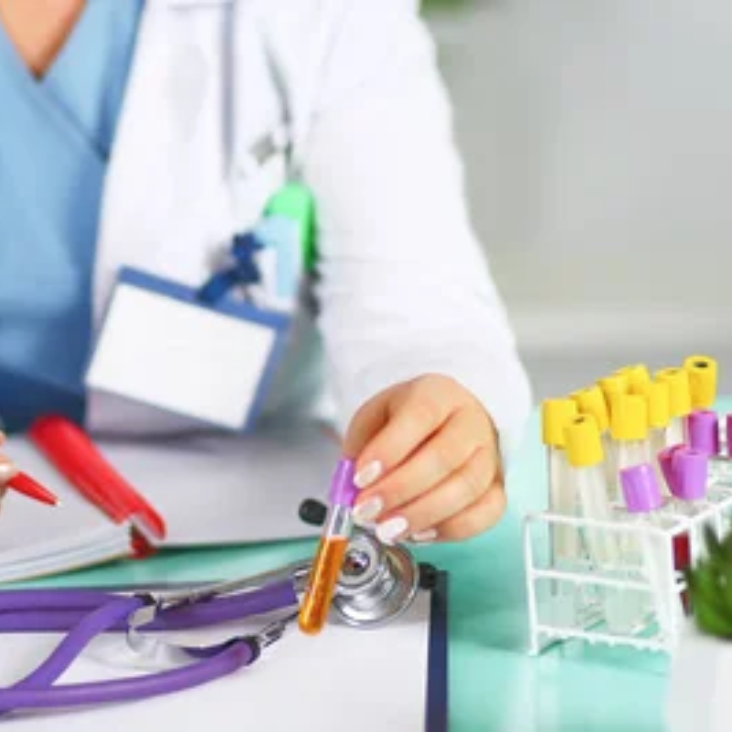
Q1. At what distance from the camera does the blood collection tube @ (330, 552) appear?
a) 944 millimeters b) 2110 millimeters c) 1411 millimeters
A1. c) 1411 millimeters

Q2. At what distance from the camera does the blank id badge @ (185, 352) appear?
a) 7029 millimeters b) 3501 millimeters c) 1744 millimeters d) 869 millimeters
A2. c) 1744 millimeters

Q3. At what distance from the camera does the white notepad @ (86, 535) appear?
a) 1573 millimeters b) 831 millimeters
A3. a) 1573 millimeters

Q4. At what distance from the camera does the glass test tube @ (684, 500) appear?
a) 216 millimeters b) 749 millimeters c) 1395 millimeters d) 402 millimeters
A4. c) 1395 millimeters

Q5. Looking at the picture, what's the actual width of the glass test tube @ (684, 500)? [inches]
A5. 0.6 inches

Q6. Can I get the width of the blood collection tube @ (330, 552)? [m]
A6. 0.011 meters

